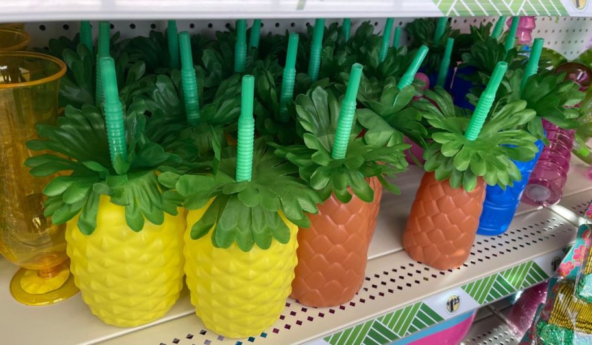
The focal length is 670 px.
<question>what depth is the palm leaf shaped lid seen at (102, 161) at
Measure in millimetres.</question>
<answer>I'd say 549 mm.</answer>
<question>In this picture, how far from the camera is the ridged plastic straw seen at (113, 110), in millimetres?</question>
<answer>Close to 513 mm.</answer>
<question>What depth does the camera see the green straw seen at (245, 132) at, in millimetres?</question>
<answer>Its depth is about 521 mm.</answer>
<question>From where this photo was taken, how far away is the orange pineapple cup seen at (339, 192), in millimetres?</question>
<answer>Maybe 578 mm.</answer>
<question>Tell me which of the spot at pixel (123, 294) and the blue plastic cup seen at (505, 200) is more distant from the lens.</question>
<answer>The blue plastic cup seen at (505, 200) is more distant.</answer>
